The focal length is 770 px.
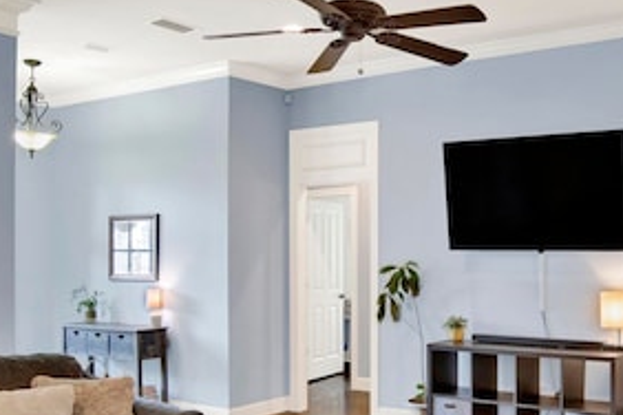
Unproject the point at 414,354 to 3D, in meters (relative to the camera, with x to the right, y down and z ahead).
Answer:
(0.82, 1.18, 6.05)

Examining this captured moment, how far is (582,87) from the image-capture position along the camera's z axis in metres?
5.16

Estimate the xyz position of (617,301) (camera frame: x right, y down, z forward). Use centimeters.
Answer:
(199, 61, 472)

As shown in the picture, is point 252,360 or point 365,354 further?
point 365,354

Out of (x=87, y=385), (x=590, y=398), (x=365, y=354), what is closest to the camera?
(x=87, y=385)

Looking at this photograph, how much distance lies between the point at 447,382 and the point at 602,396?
1154 millimetres

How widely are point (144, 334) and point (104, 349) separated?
542mm

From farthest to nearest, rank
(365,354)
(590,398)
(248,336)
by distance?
(365,354), (248,336), (590,398)

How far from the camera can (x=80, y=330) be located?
24.1 ft

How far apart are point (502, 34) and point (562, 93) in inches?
24.0

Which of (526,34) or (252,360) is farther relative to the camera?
(252,360)

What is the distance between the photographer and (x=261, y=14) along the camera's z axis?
17.2 ft

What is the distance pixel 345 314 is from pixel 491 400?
3.96 metres

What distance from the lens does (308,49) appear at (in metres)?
6.04

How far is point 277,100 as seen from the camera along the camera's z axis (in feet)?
23.0

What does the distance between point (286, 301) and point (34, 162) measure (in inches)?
126

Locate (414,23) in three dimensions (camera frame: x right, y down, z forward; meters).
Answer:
(0.43, -0.76, 3.17)

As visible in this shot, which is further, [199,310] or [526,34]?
[199,310]

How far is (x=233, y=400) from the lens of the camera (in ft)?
21.3

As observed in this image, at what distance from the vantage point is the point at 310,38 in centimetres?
573

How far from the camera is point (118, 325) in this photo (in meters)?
7.26

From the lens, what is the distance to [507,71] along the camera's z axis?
5.55 metres

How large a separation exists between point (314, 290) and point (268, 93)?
2.43m
